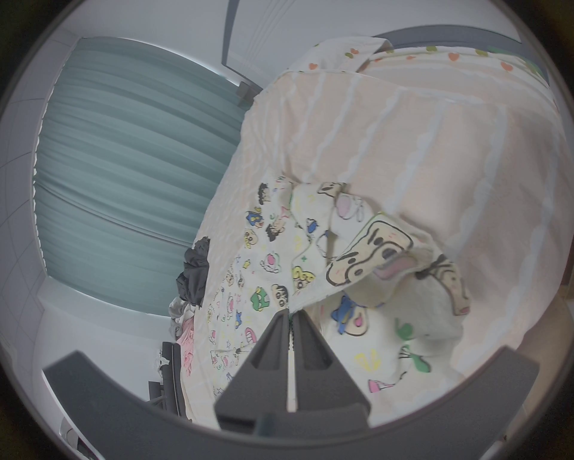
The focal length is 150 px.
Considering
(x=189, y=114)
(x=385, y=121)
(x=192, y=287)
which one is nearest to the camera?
(x=385, y=121)

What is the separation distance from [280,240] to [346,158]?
16.7cm

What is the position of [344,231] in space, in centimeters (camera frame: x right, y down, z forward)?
(6.0, 0.1, 15.3)

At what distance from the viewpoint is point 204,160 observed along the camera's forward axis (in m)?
1.31

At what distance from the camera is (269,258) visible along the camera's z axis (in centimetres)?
28.2

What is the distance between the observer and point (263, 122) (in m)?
0.36

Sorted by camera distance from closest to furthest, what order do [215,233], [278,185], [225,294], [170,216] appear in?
[278,185] < [225,294] < [215,233] < [170,216]

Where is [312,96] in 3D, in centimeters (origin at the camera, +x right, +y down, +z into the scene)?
(5.2, -26.6, 24.8)

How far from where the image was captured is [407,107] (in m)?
0.13

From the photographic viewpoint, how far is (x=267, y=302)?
0.25 meters

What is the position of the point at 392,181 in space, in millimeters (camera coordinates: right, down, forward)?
(117, -54, 147)

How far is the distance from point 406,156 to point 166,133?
1705 mm

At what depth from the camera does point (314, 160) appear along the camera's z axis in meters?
0.26

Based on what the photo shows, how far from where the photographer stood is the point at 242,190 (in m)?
0.52

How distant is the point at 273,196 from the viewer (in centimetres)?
24.5

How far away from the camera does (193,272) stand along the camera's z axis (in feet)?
2.07

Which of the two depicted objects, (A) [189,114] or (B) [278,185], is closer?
(B) [278,185]

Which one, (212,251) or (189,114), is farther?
(189,114)

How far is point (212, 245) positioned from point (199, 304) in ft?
0.95

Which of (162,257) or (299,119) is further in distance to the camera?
(162,257)

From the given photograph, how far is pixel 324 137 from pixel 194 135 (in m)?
1.48

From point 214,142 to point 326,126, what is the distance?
143.7 centimetres

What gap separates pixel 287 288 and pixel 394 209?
175 millimetres
